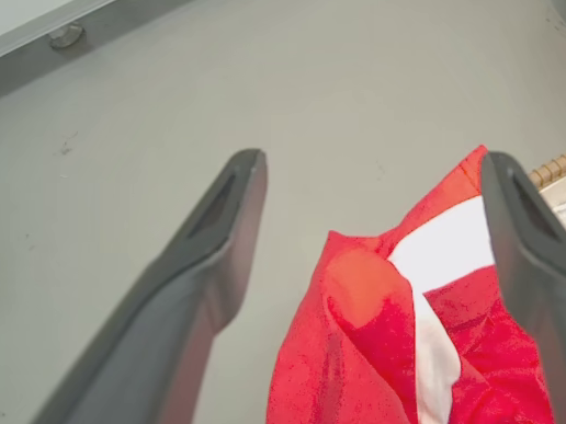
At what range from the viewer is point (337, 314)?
257 millimetres

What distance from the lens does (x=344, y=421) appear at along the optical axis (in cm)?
23.7

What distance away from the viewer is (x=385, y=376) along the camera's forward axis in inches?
9.94

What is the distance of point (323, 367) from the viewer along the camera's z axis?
25.0cm

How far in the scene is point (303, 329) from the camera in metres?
0.26

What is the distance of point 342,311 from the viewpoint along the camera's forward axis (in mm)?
258

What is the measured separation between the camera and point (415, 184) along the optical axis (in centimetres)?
44.7
